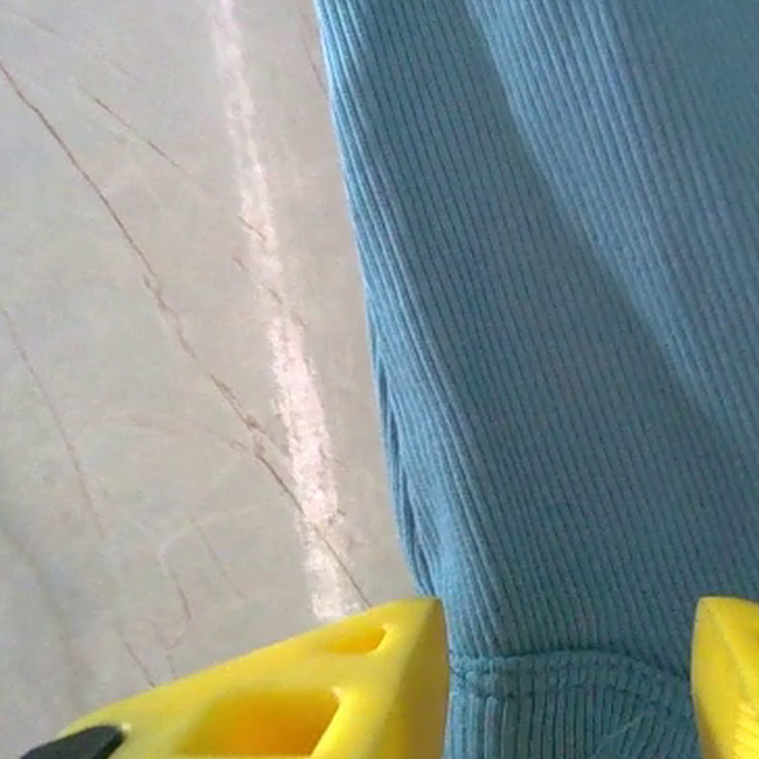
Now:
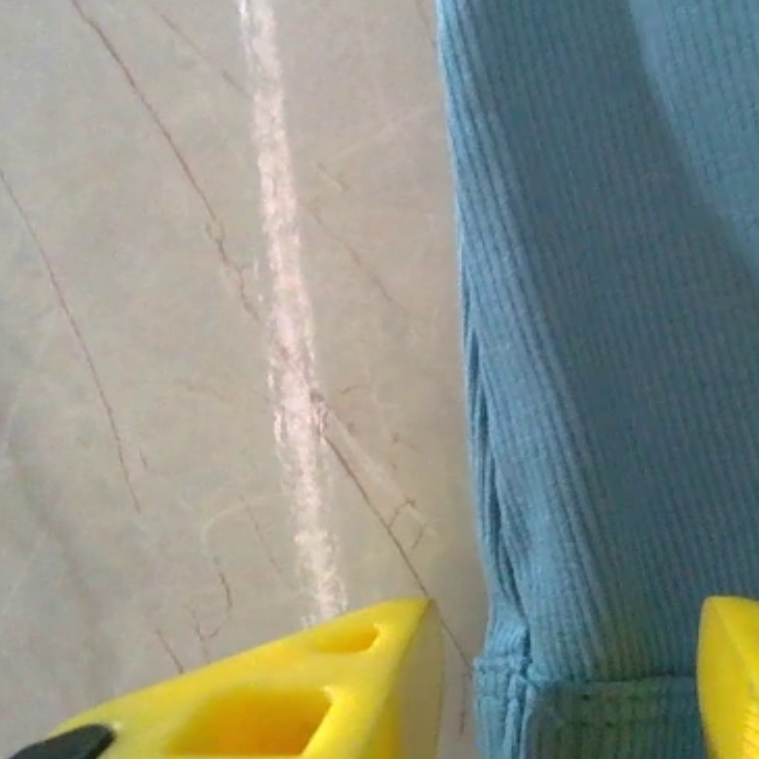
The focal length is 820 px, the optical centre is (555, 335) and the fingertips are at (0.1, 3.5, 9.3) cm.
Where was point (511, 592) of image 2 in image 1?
[427, 586]
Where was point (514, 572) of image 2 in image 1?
[429, 568]
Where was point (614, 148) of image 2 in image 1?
[488, 188]
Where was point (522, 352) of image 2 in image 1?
[419, 372]
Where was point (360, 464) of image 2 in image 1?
[295, 482]
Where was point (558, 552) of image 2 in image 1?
[459, 545]
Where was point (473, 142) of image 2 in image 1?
[365, 191]
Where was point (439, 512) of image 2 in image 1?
[367, 519]
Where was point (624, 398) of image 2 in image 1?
[512, 407]
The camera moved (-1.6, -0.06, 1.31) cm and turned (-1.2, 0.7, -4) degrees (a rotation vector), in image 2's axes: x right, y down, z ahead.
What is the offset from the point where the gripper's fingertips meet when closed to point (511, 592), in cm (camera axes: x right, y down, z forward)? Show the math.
Same point in image 1: (427, 586)
Lens distortion: small
With the camera's turn undone = (427, 586) rotated by (1.2, -0.7, 4) degrees = (401, 558)
Parallax in x = 401 − 511 = -110 px
Pixels from centre = 401 − 555 = -154 px
Depth = (focal length × move right − pixels from centre × move ahead) / parallax = (820 × (-1.6) − (-154) × 1.31) / (-110) = (-1312 − (-201.74)) / (-110) = -1110.26 / (-110) = 10.1 cm
Right of the camera = (x − centre x) × depth / focal length = (511 − 555) × 10.1 / 820 = -0.5 cm
Down from the camera = (y − centre y) × depth / focal length = (592 − 335) × 10.1 / 820 = 3.2 cm
From the fingertips = (right, down, depth) − fingertips = (-0.5, 3.2, 10.1) − (0.1, 3.5, 9.3) = (-0.6, -0.3, 0.8) cm
Would closing now pinch that exact spot? maybe
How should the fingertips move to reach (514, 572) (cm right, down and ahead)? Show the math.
Same point in image 1: (429, 568)
Lens distortion: small
With the camera's turn undone = (429, 568) rotated by (1.2, -0.7, 4) degrees = (404, 540)
Parallax in x = 404 − 514 = -110 px
Pixels from centre = 404 − 555 = -151 px
Depth = (focal length × move right − pixels from centre × move ahead) / parallax = (820 × (-1.6) − (-151) × 1.31) / (-110) = (-1312 − (-197.81)) / (-110) = -1114.19 / (-110) = 10.1 cm
Right of the camera = (x − centre x) × depth / focal length = (514 − 555) × 10.1 / 820 = -0.5 cm
Down from the camera = (y − centre y) × depth / focal length = (572 − 335) × 10.1 / 820 = 2.9 cm
From the fingertips = (right, down, depth) − fingertips = (-0.5, 2.9, 10.1) − (0.1, 3.5, 9.3) = (-0.6, -0.6, 0.8) cm
Would closing now pinch that exact spot? maybe
